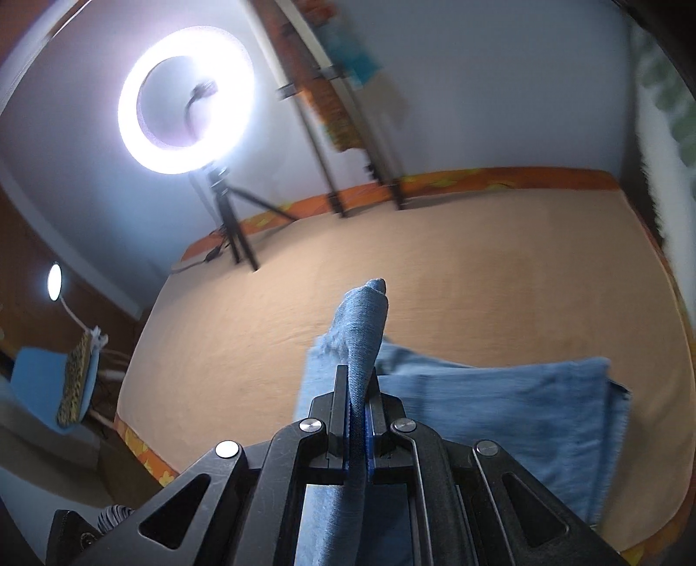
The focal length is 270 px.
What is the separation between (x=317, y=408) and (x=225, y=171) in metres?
0.455

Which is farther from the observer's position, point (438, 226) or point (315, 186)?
point (315, 186)

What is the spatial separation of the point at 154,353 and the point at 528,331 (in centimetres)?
71.5

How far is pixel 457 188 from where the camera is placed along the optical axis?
1.309 ft

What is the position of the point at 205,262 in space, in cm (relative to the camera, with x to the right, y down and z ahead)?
(-36.2, -9.3, 61.8)

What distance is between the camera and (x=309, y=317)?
0.368 meters

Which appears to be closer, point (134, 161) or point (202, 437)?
point (202, 437)

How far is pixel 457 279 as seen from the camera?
30.9 cm

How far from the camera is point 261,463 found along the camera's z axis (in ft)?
0.216

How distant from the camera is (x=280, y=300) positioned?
41.3 cm

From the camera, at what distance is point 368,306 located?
5.22 inches

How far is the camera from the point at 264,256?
501mm

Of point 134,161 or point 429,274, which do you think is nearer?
point 429,274

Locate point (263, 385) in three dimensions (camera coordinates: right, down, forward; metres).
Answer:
(-0.113, 0.115, 0.334)

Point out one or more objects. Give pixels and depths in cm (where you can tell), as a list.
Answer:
- tripod [227,212]: 43.3 cm
- blue chair [52,383]
- pants [363,331]

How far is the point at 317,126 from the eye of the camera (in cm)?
38.8

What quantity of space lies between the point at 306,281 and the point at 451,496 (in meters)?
0.380

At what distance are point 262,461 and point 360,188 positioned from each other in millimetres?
511
